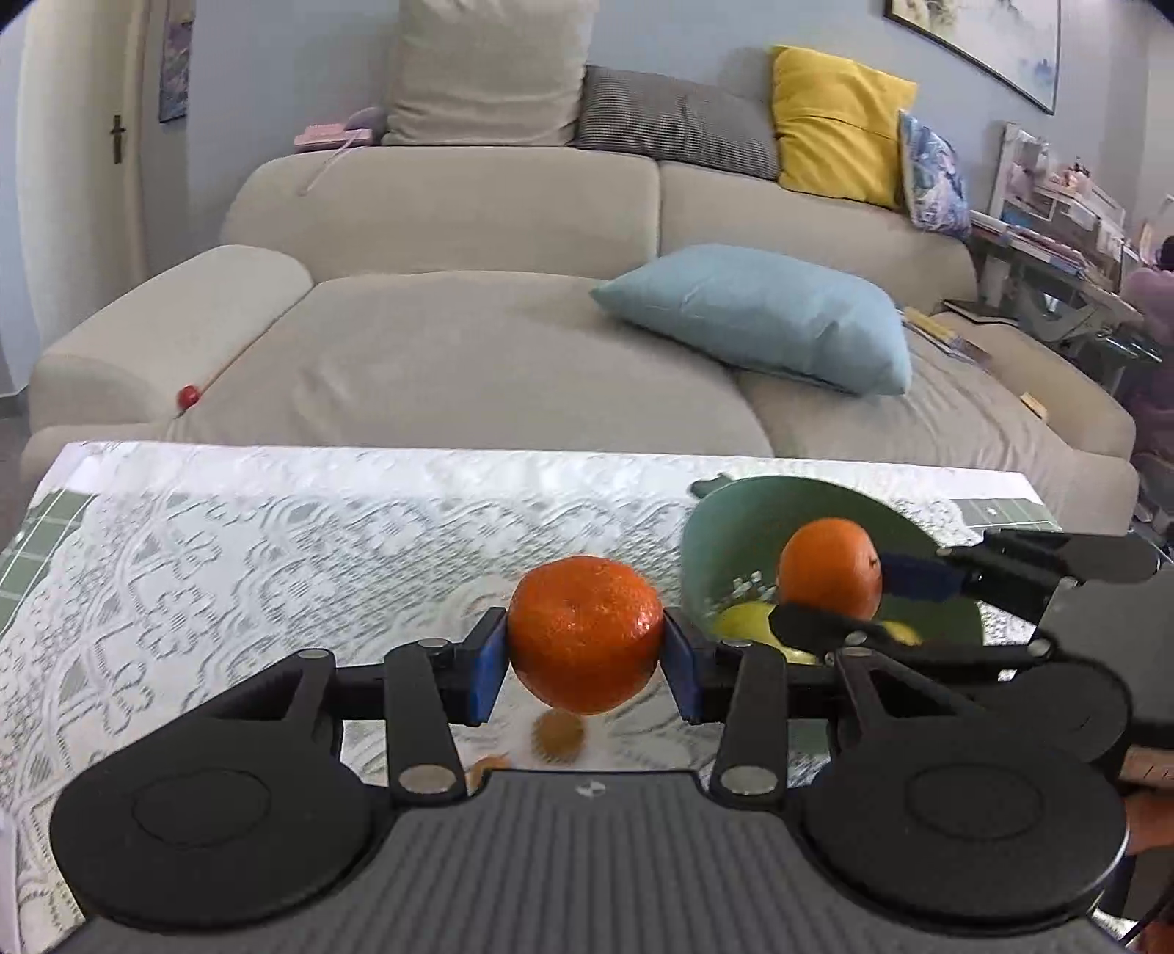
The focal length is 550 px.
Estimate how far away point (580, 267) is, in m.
1.088
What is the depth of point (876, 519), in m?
0.355
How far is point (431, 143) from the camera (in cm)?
100.0
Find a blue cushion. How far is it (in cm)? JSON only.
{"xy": [756, 310], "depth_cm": 67.8}
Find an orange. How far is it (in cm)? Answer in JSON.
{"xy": [585, 627], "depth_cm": 13.1}
